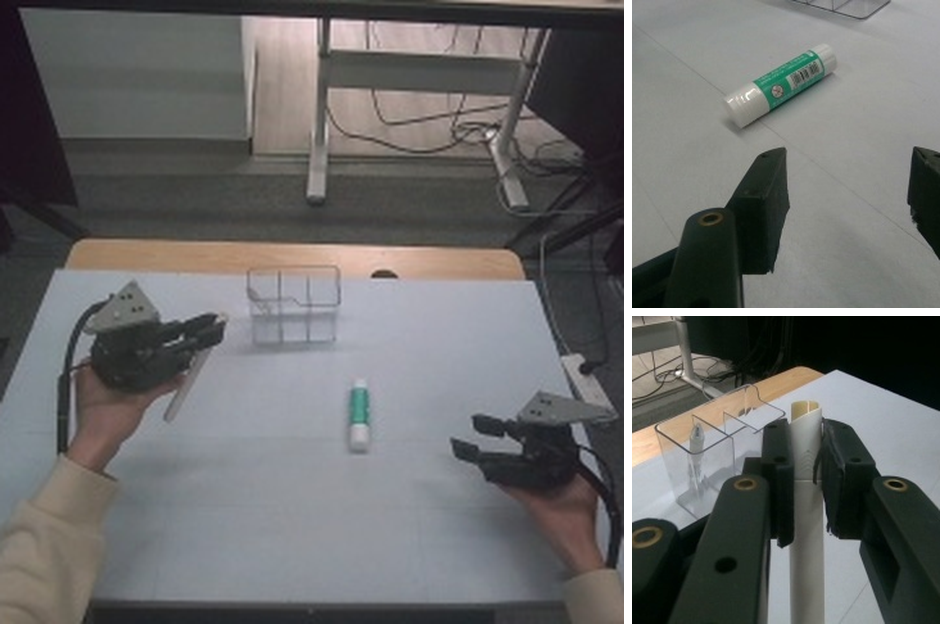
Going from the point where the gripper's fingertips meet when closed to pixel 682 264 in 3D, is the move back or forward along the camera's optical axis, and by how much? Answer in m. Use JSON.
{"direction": "back", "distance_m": 0.051}

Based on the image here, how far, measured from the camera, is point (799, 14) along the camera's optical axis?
1.065 feet

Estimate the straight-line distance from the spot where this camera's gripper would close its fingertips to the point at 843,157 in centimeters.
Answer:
7.4

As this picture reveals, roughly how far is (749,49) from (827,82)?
10.6cm

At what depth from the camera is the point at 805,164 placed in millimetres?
185

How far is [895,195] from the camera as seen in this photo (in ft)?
0.513

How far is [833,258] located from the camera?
143 millimetres

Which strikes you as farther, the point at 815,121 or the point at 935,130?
the point at 815,121

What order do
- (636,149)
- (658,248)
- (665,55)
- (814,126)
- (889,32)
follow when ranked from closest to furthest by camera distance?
(658,248)
(814,126)
(636,149)
(889,32)
(665,55)

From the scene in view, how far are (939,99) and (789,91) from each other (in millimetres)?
114

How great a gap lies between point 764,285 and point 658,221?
0.082 metres

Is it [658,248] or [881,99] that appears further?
[881,99]

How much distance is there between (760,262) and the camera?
3.13 inches

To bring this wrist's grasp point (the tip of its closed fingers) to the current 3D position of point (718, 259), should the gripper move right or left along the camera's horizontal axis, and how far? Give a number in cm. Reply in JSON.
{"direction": "left", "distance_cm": 3.8}

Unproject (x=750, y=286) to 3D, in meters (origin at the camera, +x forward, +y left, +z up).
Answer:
(0.145, 0.017, -0.068)

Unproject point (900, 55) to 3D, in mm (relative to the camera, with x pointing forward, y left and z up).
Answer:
(238, -103, 88)

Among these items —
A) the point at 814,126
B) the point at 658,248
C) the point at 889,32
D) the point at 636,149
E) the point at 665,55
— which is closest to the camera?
the point at 658,248

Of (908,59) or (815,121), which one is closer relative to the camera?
(815,121)

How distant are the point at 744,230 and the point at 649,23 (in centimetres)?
39.2

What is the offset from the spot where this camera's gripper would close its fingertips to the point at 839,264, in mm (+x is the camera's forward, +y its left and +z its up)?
(30, -3, -49)

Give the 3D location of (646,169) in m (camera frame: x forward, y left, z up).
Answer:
(0.214, 0.098, -0.012)

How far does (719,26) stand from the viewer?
342 mm

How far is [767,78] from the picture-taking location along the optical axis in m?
0.212

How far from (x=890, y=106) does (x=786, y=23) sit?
0.178 meters

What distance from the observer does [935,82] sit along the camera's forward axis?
20.7 cm

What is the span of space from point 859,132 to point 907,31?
14.3cm

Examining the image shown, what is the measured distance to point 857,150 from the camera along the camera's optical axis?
7.19 inches
